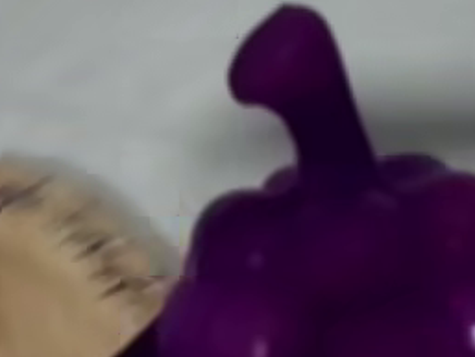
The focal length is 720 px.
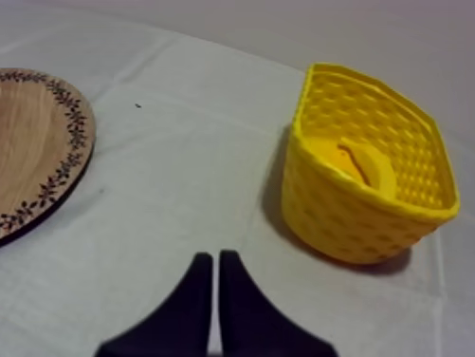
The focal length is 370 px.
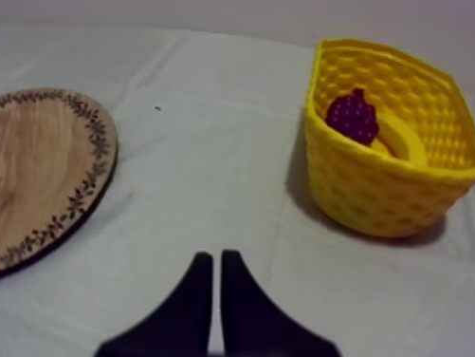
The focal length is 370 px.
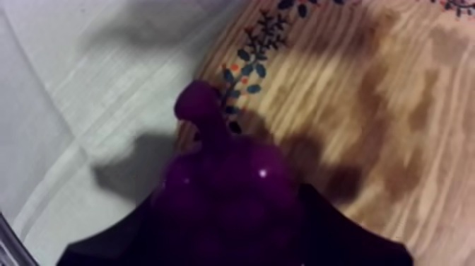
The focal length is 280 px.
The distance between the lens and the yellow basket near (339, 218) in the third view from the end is 301 mm.
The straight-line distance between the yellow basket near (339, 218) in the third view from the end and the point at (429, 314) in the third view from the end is 156 mm.
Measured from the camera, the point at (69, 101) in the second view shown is 405 mm away.
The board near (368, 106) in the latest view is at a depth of 145 mm.
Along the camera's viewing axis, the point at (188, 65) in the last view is 145 mm out.
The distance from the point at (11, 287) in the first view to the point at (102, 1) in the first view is 163 mm.
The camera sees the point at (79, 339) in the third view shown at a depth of 240 mm.
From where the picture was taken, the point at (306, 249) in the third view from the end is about 350 mm away.
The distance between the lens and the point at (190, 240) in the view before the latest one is 317 mm.
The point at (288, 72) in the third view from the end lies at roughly 608 mm from the camera.
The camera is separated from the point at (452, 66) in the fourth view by 140 mm.
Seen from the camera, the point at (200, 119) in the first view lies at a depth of 368 mm.
